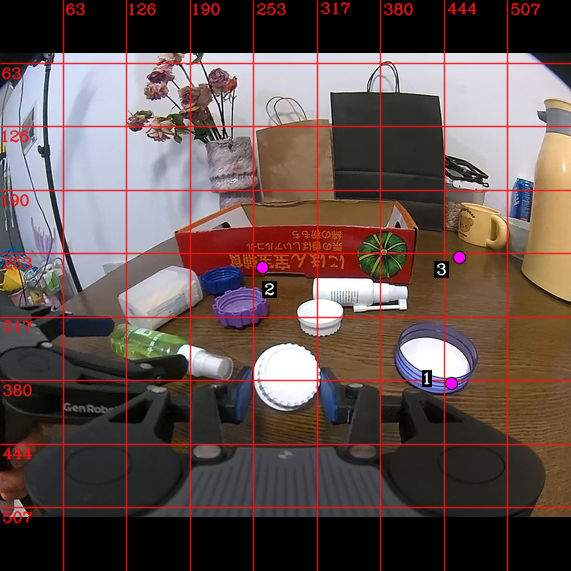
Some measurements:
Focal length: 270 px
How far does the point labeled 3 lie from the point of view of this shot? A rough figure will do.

382 mm

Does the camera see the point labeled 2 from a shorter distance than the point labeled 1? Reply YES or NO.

NO

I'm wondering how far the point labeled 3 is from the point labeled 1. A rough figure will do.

324 mm

